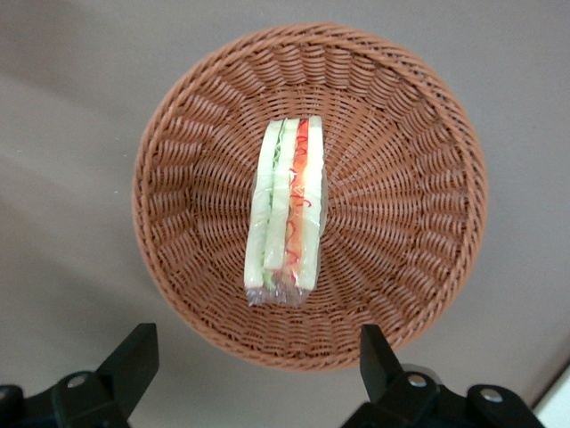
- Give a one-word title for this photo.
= Sandwich
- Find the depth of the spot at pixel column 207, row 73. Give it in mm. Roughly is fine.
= 265
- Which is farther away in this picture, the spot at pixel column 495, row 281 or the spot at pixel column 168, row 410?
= spot at pixel column 168, row 410
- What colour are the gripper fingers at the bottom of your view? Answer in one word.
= Black
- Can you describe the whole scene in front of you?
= I'm looking down at a round woven basket on a plain grey surface, with a sandwich in clear wrapping lying inside it. The sandwich has white bread with green and orange-red fillings showing. My two black gripper fingers are visible at the bottom of the view.
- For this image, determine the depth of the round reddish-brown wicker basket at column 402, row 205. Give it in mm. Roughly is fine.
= 319
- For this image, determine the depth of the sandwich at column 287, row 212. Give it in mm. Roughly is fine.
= 238
